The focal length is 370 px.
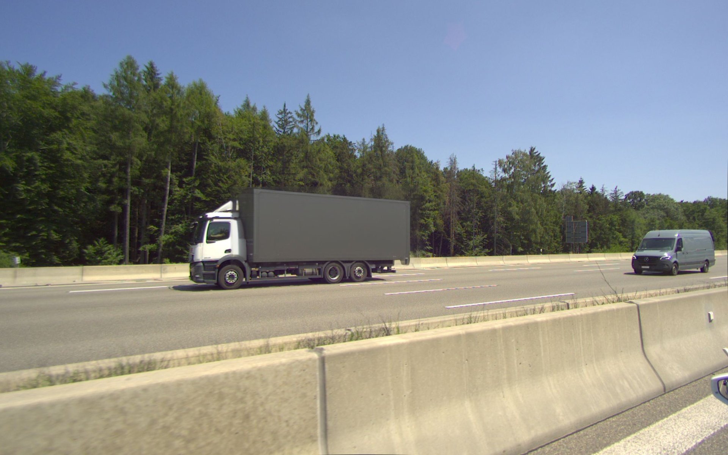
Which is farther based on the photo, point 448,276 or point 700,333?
point 448,276

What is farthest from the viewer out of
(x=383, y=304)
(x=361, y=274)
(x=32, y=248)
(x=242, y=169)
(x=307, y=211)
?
(x=242, y=169)

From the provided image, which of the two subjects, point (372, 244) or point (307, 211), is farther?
point (372, 244)

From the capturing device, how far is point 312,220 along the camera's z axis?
16938 mm

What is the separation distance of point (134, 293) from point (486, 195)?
5894 cm

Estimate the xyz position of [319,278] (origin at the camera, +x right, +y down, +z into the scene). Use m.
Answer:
(-2.31, 2.28, 18.20)

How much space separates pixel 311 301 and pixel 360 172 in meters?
50.3

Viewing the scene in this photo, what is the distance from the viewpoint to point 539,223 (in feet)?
224

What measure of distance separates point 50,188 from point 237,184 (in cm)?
2005

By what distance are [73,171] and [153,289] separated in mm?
36175

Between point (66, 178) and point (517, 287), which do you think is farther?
point (66, 178)

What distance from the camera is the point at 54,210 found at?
42.0 metres

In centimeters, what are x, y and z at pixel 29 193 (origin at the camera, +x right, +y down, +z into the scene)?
(-3508, -369, 3882)

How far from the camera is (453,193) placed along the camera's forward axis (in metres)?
68.8

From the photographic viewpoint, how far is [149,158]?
179ft

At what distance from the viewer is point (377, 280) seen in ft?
57.2

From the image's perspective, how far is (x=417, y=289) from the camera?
45.5 feet

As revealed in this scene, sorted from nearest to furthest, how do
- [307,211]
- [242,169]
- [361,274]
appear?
[307,211]
[361,274]
[242,169]

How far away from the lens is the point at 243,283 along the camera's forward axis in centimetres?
1658

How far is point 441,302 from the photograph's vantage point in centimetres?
1056

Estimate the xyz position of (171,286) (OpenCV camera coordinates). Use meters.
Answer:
(-8.02, 2.21, 15.33)

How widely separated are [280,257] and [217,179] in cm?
3363

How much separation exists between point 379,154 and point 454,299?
48480 mm
